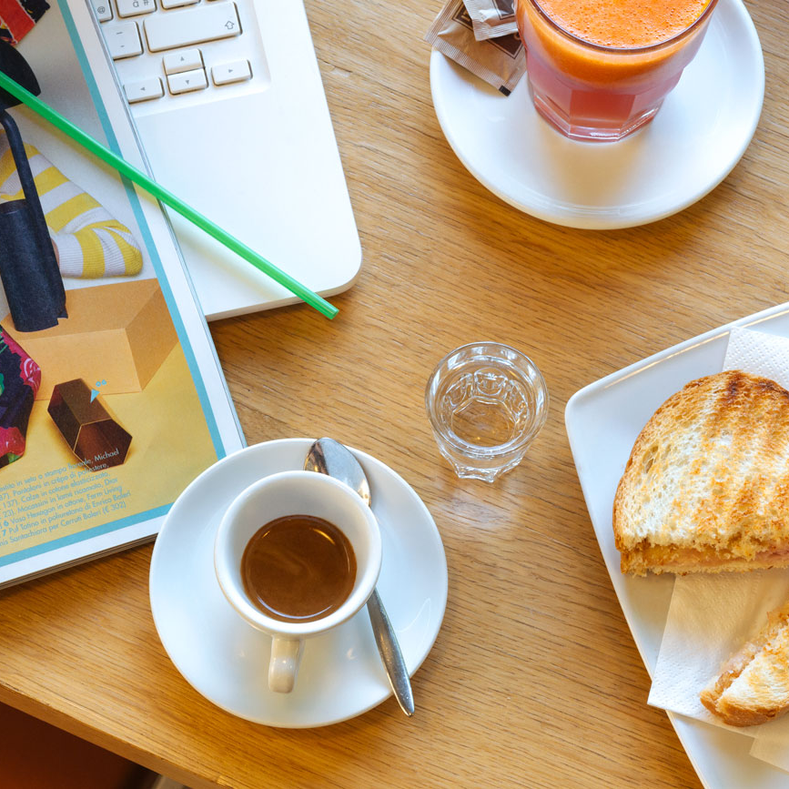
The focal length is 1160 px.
### Compute the depth of the green drinking straw in camera coordinates. No need to be exact.
It's about 0.48 m away.

### How far off is the glass of water located at column 486, row 409 from the metal teaspoon located at column 380, row 624? No need to be exact.
0.11 m

### From where this photo was taken, how far away is the metal teaspoon? No need to be exact.
Maybe 0.44 m.

### What depth would a depth sensor at the camera report for the surface at column 533, row 144? No need to be exact.
The depth is 0.49 m.

### From the camera, how far is the glass of water located at column 486, row 409? No need to be exact.
It's about 0.50 m away.

### What distance is the saucer under espresso cup located at column 329, row 653 from the camera at? No need to be exact.
Maybe 0.44 m.

### I need the actual distance from the green drinking straw located at column 92, row 149 to the surface at column 49, row 434, not the on-screen one. No need to be exact.
Looks like 0.12 m.

### In this photo, does the surface at column 125, row 359 lie less than 0.2 m from the point the shot was taken from? Reply YES or NO.
NO

